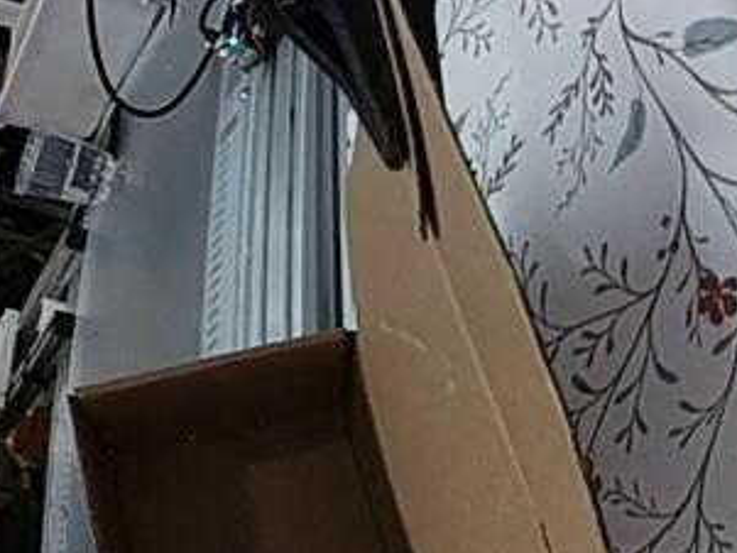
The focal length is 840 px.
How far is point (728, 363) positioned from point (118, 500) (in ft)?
0.770

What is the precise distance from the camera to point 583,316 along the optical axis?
26.9 cm

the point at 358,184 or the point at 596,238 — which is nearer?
the point at 358,184

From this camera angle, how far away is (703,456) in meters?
0.216

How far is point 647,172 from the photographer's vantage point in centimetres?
25.9

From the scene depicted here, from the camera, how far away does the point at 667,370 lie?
234mm

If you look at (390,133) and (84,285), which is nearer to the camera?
(390,133)

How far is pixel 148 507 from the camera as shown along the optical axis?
32.1cm

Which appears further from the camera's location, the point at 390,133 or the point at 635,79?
the point at 635,79

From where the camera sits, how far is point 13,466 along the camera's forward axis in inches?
45.26

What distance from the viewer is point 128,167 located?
33.97 inches

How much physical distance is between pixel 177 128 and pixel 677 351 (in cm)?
59.3

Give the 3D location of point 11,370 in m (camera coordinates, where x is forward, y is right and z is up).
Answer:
(1.089, -0.497, -0.134)

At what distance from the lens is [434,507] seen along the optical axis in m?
0.235

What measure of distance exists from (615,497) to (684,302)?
62 mm

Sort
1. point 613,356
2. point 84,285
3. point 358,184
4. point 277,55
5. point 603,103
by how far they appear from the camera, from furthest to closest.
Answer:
point 84,285
point 277,55
point 603,103
point 613,356
point 358,184

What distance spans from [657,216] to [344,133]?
0.761 ft

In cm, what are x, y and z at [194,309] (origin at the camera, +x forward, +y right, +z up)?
(57.4, -12.1, -2.3)

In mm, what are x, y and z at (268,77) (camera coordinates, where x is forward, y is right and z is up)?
(574, -72, 139)

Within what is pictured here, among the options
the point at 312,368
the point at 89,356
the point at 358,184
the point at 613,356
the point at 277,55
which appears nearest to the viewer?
the point at 358,184

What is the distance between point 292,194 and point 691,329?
298 mm

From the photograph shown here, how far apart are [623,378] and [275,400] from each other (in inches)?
5.49

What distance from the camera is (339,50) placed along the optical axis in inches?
7.27
